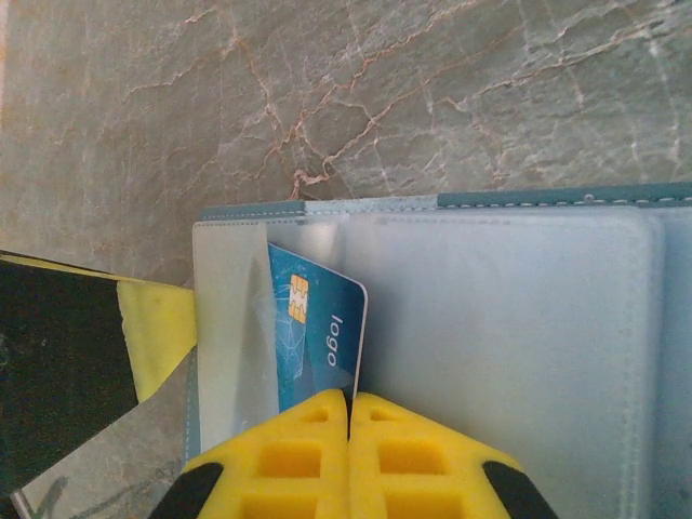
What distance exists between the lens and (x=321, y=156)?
0.394ft

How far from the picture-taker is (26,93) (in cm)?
34.8

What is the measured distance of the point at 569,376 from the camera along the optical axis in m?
0.071

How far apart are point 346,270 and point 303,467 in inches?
1.84

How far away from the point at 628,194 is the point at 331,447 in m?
0.066

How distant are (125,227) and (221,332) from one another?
104 millimetres

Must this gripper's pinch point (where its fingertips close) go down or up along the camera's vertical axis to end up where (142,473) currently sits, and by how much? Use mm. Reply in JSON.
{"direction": "down", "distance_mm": 62}

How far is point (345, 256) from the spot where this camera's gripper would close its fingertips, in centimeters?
3.7

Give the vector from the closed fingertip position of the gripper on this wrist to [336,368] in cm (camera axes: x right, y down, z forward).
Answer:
(-0.3, -1.0, 0.3)

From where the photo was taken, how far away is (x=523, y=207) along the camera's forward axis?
81mm

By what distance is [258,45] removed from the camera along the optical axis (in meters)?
0.141

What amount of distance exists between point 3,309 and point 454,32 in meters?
0.123

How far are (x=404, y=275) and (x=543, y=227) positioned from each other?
0.031 metres

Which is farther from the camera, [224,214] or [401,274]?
[224,214]

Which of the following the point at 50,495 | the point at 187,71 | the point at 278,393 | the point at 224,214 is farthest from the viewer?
the point at 50,495

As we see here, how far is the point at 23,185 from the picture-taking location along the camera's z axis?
346mm

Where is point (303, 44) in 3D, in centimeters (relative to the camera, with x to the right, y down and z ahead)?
(-1.4, -6.4, 12.7)

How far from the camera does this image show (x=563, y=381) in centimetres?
7.1

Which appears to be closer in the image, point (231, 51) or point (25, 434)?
point (25, 434)

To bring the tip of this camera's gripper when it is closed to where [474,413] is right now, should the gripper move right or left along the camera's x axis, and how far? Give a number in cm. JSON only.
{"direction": "right", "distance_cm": 2.4}

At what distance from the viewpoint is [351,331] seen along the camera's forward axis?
0.306ft

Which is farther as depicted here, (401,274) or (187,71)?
(187,71)

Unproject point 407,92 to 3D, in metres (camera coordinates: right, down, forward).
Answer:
(0.014, -0.039, 0.102)

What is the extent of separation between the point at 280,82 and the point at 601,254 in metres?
0.106

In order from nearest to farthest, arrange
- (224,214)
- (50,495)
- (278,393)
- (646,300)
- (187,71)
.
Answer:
(646,300), (278,393), (224,214), (187,71), (50,495)

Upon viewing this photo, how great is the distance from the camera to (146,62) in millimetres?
198

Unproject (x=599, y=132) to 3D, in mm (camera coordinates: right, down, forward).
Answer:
(44, -22, 75)
